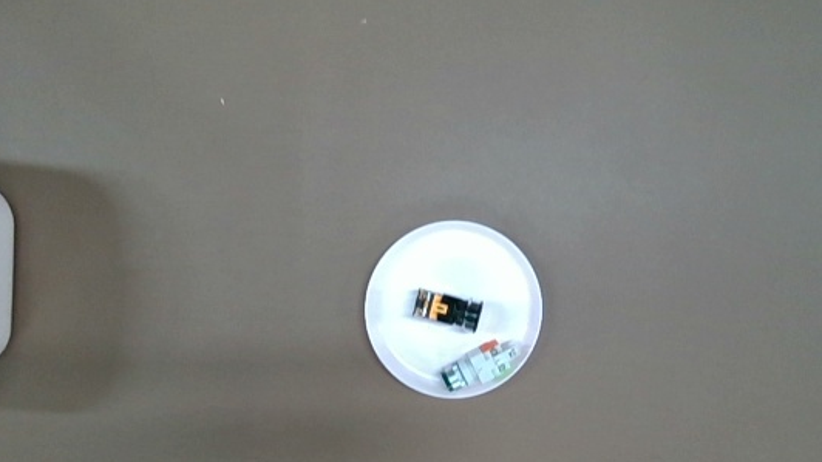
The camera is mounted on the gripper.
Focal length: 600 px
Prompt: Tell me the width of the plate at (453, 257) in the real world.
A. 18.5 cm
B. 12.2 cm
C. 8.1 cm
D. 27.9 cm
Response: A

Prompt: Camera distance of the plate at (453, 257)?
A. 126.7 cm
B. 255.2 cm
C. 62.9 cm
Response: C

